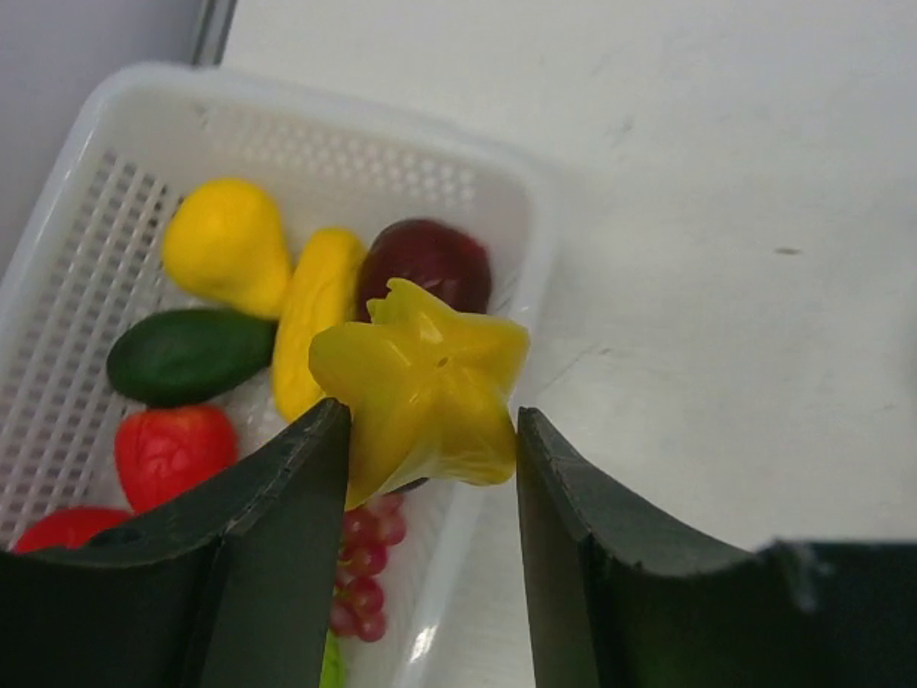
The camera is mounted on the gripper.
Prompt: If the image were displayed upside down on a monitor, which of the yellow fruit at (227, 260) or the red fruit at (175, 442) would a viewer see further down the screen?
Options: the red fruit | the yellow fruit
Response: the yellow fruit

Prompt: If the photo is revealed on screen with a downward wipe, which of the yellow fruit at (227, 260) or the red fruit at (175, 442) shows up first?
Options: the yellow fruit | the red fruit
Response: the yellow fruit

